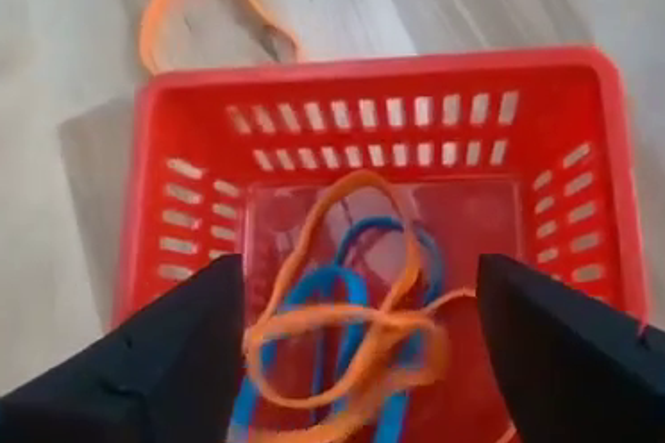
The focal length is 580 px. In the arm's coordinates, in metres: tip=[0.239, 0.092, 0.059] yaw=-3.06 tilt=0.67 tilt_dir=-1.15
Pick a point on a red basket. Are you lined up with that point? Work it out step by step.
Red basket: pixel (379, 79)
Spot straight below the gripper: (405, 290)
Offset right in the image ≈ 0.001 m
Offset up in the image ≈ 0.046 m
Image right, in the arm's axes = (cos(yaw), sin(yaw)) = (cos(-3.06), sin(-3.06)) = (-0.997, -0.082)
Image up, in the arm's axes = (-sin(yaw), cos(yaw)) = (0.082, -0.997)
Move = offset right * image right + offset up * image up = 0.001 * (-0.997, -0.082) + 0.046 * (0.082, -0.997) = (0.003, -0.046) m
New position = tip + move = (0.239, 0.092) + (0.003, -0.046) = (0.242, 0.046) m
Distance to move = sqrt(0.003^2 + (-0.046)^2) = 0.046 m
Lined up (within 0.02 m)? 0.046 >= 0.02, so no
